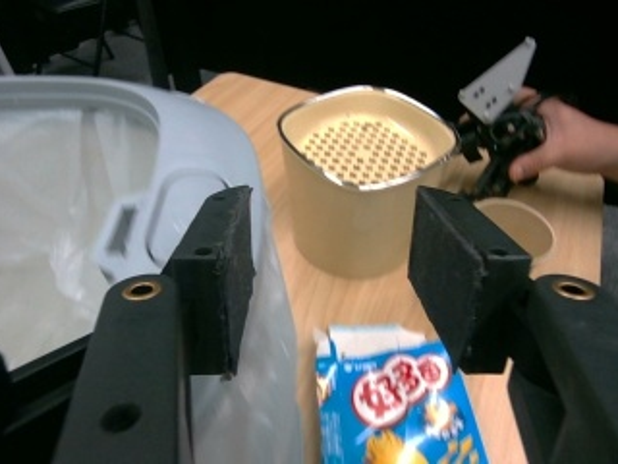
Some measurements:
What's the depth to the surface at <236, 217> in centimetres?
Around 9.4 cm.
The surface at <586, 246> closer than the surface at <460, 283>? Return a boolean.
false
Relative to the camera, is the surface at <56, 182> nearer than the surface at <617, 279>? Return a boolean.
true
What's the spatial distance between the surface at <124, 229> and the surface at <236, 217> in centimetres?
Straight line: 5.4 cm.
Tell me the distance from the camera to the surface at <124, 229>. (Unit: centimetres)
It's roughly 12.9 cm from the lens.
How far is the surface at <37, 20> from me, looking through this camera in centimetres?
Close to 205.3 cm.
